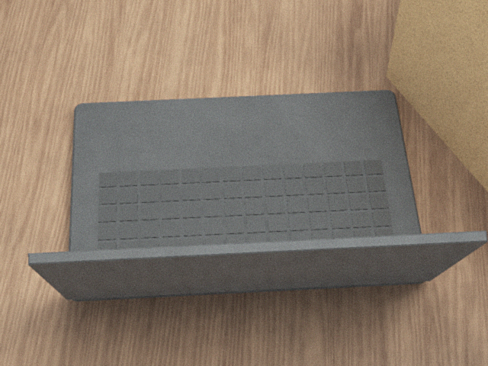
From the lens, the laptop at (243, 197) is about 94 cm away.
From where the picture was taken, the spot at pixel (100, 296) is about 87 cm away.
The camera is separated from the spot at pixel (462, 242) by 71 cm.
